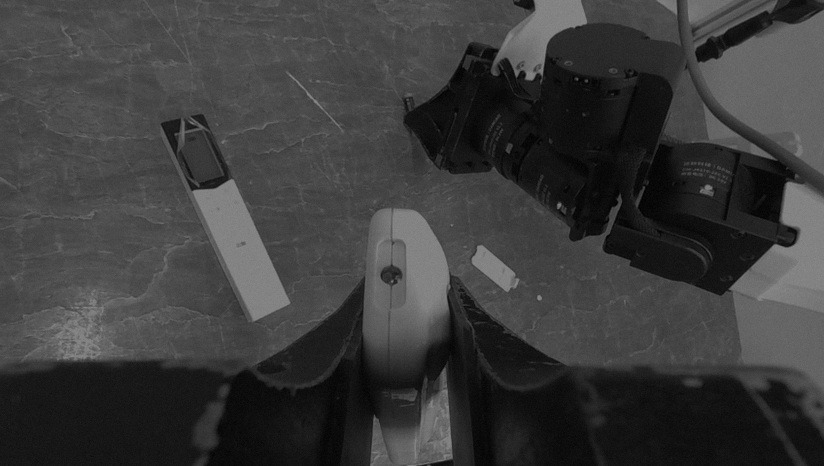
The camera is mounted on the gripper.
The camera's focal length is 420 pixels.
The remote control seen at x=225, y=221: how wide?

~3.1 cm

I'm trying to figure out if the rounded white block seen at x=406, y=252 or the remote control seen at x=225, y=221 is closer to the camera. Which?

the rounded white block

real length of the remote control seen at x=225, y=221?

~14.8 cm

